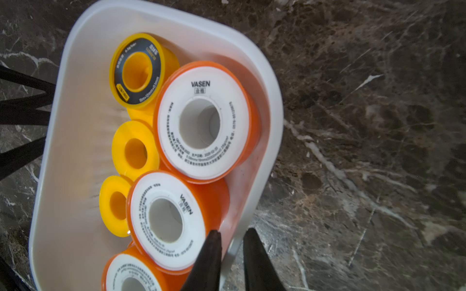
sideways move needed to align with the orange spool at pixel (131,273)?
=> 0.081 metres left.
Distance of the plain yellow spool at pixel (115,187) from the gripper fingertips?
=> 0.134 metres.
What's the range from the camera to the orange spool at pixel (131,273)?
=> 0.131 metres.
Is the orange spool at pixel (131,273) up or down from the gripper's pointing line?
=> Down.
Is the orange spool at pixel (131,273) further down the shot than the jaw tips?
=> Yes.
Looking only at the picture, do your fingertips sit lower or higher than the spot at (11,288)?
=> Higher.
